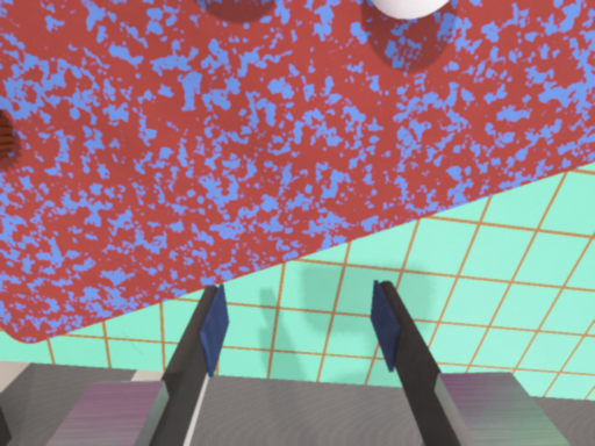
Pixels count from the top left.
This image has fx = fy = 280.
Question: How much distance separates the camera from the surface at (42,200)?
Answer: about 14.0 cm

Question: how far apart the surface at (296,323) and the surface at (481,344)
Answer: about 12.6 cm

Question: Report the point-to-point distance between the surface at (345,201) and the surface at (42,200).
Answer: about 15.2 cm

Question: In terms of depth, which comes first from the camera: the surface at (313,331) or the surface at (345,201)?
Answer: the surface at (345,201)

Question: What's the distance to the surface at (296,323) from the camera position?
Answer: about 17.5 cm

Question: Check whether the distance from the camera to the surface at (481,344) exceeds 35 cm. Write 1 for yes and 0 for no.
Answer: 0

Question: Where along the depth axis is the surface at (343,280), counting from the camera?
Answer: about 16.4 cm

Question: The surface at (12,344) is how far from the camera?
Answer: about 17.3 cm

